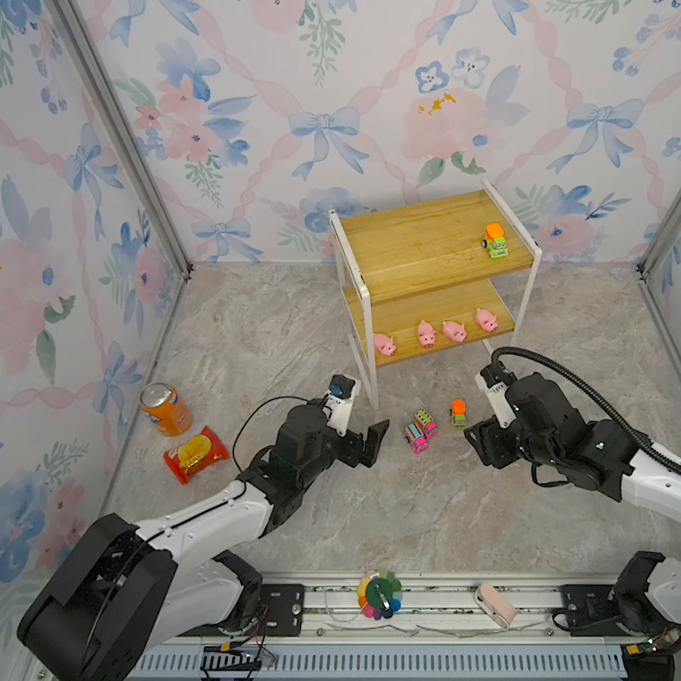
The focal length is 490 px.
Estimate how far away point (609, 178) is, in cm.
105.8
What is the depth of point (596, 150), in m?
1.015
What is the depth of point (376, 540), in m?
0.824
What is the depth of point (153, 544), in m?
0.462
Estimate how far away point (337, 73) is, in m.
0.898
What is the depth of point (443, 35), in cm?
85.2
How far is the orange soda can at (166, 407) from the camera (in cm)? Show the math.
Actual span ≈ 11.6 cm
Endpoints: (144, 385), (188, 429)
Span in the image = √((188 - 144)² + (429 - 385)²) = 62 px
Depth = focal length · actual span / span in the image = 490 · 11.6 / 62 = 91.7 cm
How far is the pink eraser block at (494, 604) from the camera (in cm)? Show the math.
Actual span ≈ 7.4 cm
Endpoints: (476, 586), (513, 622)
Span in the image = √((513 - 476)² + (622 - 586)²) = 52 px
Depth = focal length · actual span / span in the image = 490 · 7.4 / 52 = 69.7 cm
